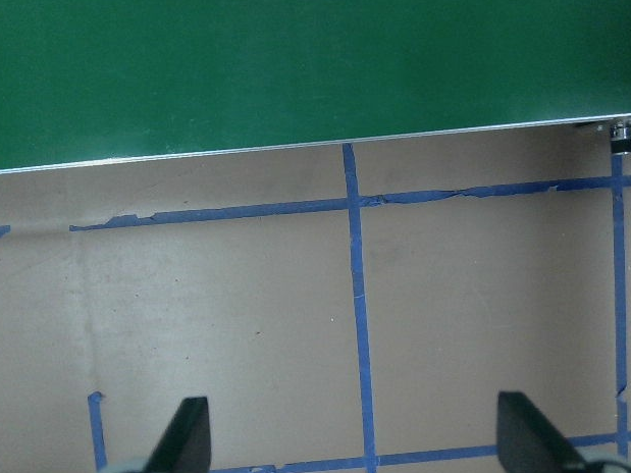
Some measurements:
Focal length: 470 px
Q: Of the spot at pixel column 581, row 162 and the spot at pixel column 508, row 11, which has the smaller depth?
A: The spot at pixel column 508, row 11.
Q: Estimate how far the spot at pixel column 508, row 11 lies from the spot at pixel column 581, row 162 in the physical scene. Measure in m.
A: 0.163m.
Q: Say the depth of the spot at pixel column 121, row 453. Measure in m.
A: 0.440m.
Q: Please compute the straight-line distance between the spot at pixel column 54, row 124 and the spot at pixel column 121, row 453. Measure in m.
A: 0.299m.
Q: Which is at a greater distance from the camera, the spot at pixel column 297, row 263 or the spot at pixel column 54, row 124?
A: The spot at pixel column 297, row 263.
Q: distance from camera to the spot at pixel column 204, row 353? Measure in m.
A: 0.434m.
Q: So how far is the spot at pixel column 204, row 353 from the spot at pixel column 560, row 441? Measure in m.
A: 0.362m.
